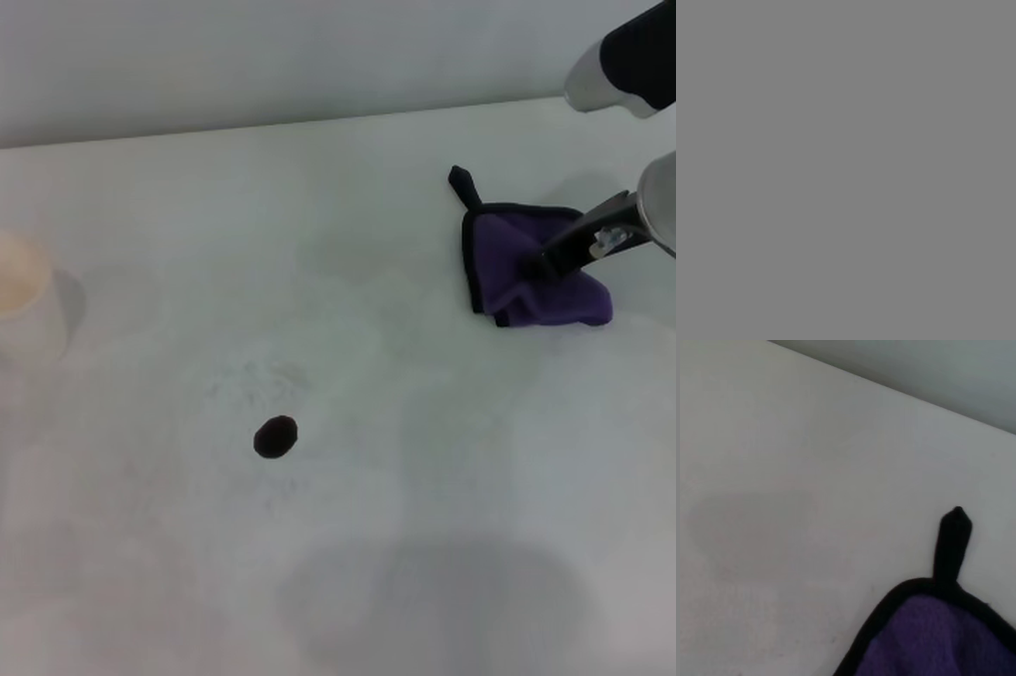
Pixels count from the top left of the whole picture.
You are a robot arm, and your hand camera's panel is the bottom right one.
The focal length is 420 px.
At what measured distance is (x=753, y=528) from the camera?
0.871ft

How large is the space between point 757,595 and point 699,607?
3.2 centimetres

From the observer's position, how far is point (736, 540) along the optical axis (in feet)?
0.853

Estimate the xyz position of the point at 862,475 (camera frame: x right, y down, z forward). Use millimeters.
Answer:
(10, -23, 297)

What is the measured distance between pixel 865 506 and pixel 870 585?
5.6cm

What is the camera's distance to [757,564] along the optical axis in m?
0.253

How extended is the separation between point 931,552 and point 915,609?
0.135ft

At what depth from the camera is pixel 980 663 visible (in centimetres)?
23.7

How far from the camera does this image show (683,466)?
287 mm

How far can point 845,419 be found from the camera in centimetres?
32.4

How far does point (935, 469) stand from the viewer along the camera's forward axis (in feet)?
1.009

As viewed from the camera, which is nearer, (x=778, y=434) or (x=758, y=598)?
(x=758, y=598)

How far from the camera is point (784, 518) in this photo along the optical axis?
271 mm

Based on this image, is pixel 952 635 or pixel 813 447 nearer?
pixel 952 635

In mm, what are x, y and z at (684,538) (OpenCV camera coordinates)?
(-100, 19, 258)

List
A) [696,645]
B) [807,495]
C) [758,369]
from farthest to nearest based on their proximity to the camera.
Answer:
[758,369], [807,495], [696,645]

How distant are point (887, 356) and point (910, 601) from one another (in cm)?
20.8
